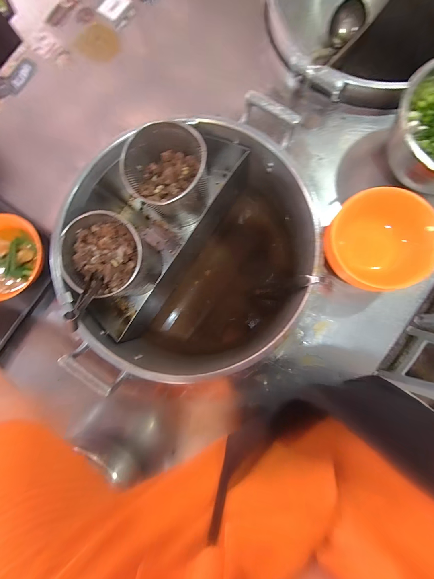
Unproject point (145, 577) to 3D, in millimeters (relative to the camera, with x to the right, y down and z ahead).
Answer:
(-44, 176, 145)

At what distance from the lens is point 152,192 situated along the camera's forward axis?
472 mm

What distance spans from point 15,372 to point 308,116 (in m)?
0.794

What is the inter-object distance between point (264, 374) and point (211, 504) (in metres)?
0.246

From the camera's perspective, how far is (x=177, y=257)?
447 millimetres

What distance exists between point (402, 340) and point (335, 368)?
1.342m

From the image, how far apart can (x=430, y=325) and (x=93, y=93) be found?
1768 millimetres

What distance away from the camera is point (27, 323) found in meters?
0.466

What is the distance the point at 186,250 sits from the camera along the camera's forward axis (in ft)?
1.514

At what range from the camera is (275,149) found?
0.419 meters

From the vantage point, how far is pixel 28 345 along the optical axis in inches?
18.62

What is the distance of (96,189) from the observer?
47.1cm

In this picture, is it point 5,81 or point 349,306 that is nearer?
point 349,306

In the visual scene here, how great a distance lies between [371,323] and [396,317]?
0.045 metres

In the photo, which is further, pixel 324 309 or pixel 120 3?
pixel 120 3

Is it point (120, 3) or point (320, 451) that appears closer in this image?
point (320, 451)

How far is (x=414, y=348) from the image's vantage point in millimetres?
1287

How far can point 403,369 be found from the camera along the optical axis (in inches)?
49.03

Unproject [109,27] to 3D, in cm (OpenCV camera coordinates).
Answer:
(-24.1, -58.4, 52.9)

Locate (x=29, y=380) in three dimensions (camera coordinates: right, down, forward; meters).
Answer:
(-0.373, 0.182, 0.472)

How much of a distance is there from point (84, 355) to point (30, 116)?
562mm

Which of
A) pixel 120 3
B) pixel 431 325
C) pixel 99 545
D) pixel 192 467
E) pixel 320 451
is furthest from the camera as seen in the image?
pixel 431 325

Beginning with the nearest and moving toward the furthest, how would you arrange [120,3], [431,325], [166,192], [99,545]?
[99,545] → [166,192] → [120,3] → [431,325]
